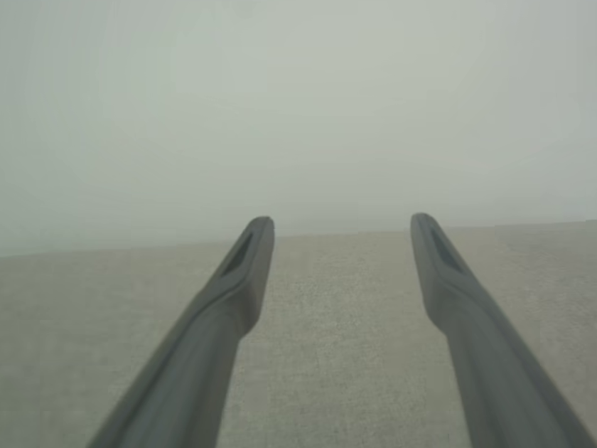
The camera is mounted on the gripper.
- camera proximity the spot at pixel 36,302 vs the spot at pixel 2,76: the spot at pixel 36,302
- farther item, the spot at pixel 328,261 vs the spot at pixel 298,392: the spot at pixel 328,261
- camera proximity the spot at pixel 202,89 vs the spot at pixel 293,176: the spot at pixel 202,89
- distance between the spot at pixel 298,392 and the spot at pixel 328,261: 159 mm
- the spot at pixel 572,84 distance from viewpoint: 530 mm
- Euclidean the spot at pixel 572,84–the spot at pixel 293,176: 520 mm
